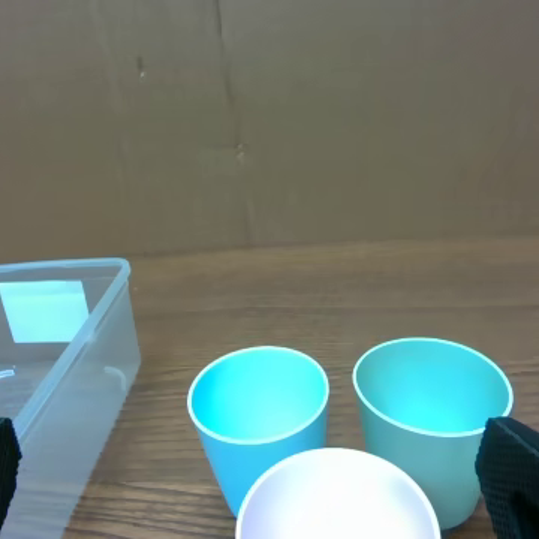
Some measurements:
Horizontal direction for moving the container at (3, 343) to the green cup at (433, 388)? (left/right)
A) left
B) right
B
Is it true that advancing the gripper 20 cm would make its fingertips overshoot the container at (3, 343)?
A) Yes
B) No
B
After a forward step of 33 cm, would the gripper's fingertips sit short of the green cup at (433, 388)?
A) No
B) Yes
A
